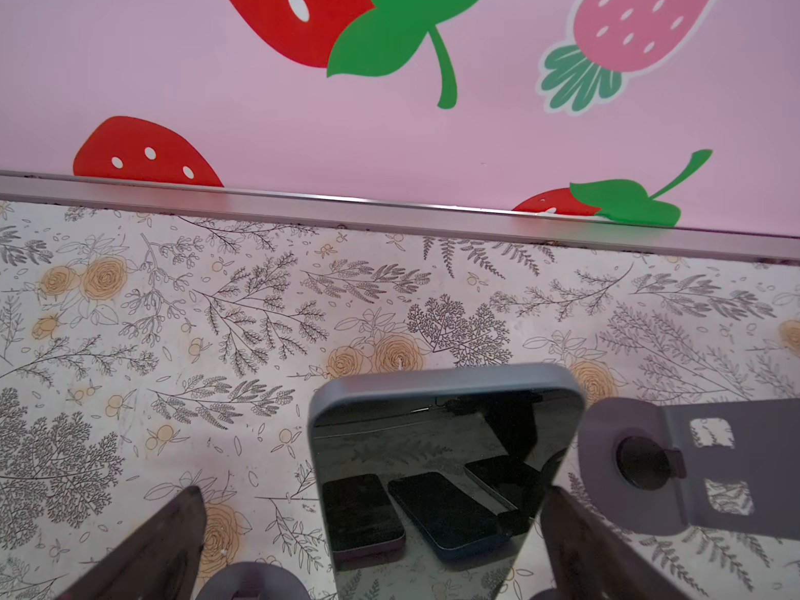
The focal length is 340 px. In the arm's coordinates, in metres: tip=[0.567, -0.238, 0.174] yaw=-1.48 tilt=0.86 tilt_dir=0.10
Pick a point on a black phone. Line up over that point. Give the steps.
Black phone: at (507, 477)
Spot straight below the gripper: (372, 505)
Offset right in the image: about 0.040 m
Offset up in the image: about 0.006 m
Image right, in the arm's axes = (cos(yaw), sin(yaw)) = (cos(-1.48), sin(-1.48)) = (0.091, -0.996)
Image up, in the arm's axes = (-sin(yaw), cos(yaw)) = (0.996, 0.091)
Move = offset right * image right + offset up * image up = 0.040 * (0.091, -0.996) + 0.006 * (0.996, 0.091) = (0.010, -0.039) m
Target = tip + move = (0.567, -0.238) + (0.010, -0.039) = (0.577, -0.277) m
Length of the move = sqrt(0.010^2 + (-0.039)^2) = 0.040 m
Lined up before moving (within 0.02 m)? 0.040 >= 0.02, so no
